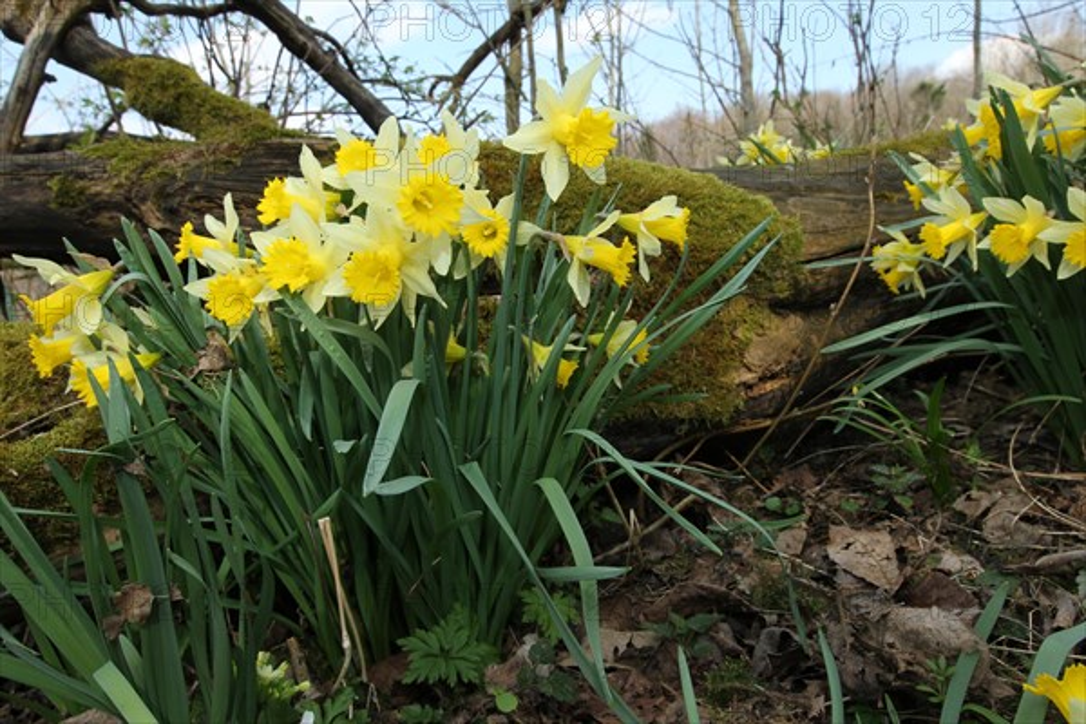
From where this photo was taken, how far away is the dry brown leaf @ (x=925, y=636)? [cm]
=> 56.5 cm
